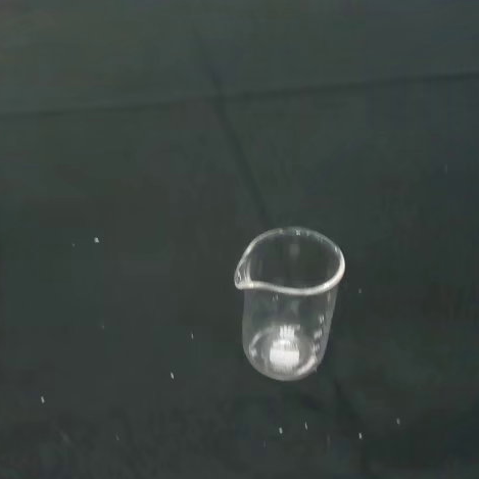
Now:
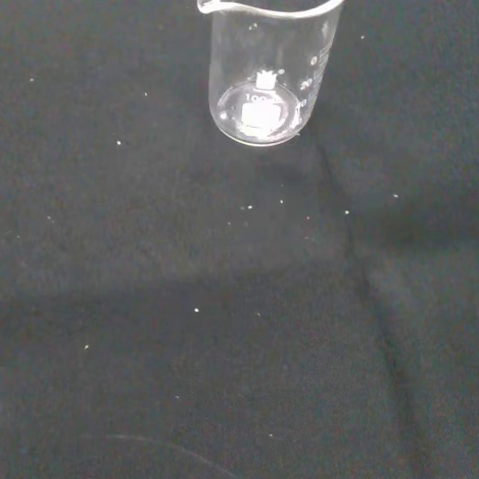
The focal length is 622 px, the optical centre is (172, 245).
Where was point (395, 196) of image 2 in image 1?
[398, 422]
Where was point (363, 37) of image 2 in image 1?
[360, 289]
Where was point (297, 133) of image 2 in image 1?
[314, 369]
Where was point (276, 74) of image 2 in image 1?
[294, 328]
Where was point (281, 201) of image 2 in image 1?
[306, 427]
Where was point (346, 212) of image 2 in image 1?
[360, 436]
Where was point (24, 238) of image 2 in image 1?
[98, 457]
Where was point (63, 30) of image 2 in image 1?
[127, 284]
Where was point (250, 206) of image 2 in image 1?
[281, 430]
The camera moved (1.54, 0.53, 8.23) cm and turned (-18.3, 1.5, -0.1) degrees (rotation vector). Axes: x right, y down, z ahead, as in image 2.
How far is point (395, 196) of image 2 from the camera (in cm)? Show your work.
Same point in image 1: (398, 422)
Lens distortion: small
With the camera's turn undone = (398, 422) rotated by (18.3, -1.5, 0.1) degrees = (371, 218)
Parallax in x = 371 - 395 = -24 px
Pixels from centre = 371 - 172 = 199 px
Depth = (focal length · move right - pixels from centre · move ahead) / parallax = (622 · 1.54 - 199 · 8.23) / (-24) = (957.88 - 1637.77) / (-24) = -679.89 / (-24) = 28.3 cm
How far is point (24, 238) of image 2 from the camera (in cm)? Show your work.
Same point in image 1: (98, 457)
Lens distortion: small
With the camera's turn undone = (98, 457) rotated by (18.3, -1.5, 0.1) degrees = (86, 251)
Parallax in x = 86 - 24 = 62 px
Pixels from centre = 86 - 172 = -86 px
Depth = (focal length · move right - pixels from centre · move ahead) / parallax = (622 · 1.54 - (-86) · 8.23) / 62 = (957.88 - (-707.78)) / 62 = 1665.66 / 62 = 26.9 cm
